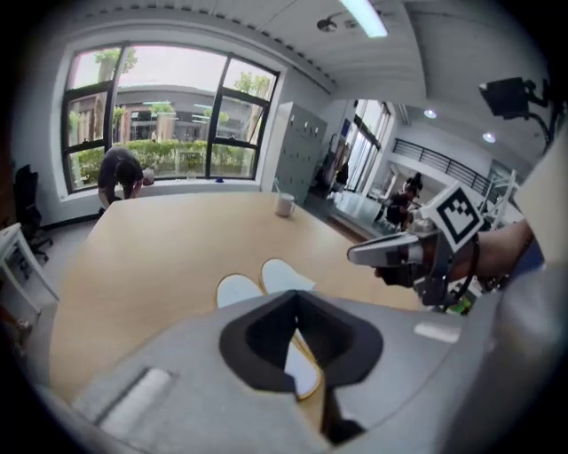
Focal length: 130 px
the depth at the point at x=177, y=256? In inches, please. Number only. 11.6
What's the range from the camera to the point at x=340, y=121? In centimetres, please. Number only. 271.6
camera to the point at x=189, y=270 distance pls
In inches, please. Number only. 10.8
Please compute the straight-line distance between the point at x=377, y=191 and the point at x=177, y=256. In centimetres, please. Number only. 700.2
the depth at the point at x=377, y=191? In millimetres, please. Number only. 5492
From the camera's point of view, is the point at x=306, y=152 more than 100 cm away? yes
